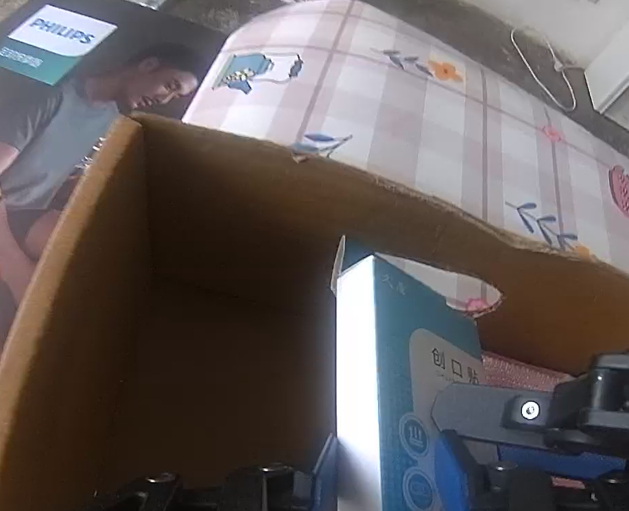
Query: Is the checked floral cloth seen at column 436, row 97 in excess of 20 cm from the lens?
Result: Yes
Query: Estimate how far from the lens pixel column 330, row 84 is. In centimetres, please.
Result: 40.5 cm
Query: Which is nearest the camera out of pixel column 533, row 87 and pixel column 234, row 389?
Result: Pixel column 234, row 389
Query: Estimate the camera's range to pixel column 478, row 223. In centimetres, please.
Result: 19.6 cm
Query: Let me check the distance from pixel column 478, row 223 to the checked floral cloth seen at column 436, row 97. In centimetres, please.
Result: 26.5 cm
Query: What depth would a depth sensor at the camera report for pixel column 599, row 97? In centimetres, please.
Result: 147.2 cm
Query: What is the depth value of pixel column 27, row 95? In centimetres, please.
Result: 35.5 cm
